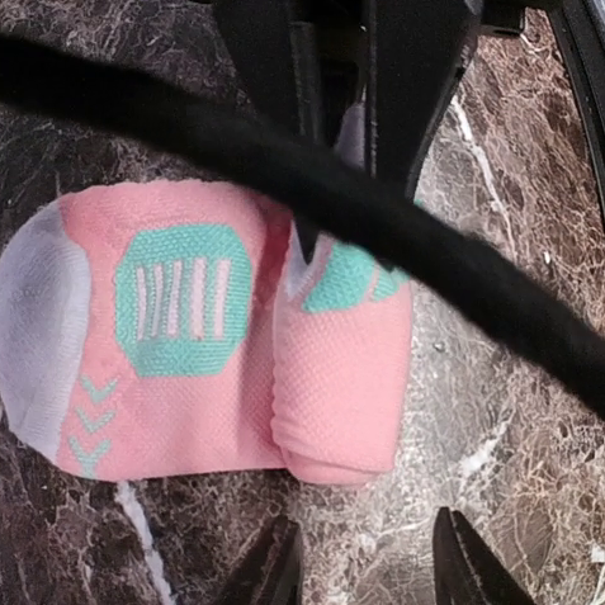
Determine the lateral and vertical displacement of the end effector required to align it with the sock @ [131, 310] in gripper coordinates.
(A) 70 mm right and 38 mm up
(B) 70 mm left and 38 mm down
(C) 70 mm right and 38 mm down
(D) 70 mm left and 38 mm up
(D) 70 mm left and 38 mm up

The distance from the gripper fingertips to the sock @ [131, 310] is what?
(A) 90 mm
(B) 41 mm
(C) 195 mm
(A) 90 mm

